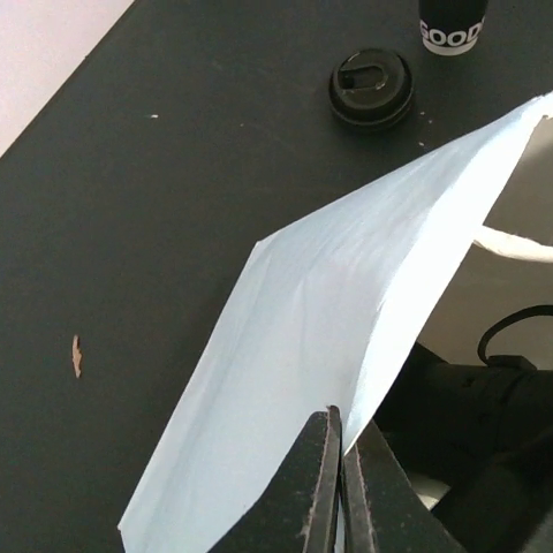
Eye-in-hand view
The camera is separated from the lid by 43.5 cm.
A grasp on the lid requires a jaw opening of about 8.1 cm.
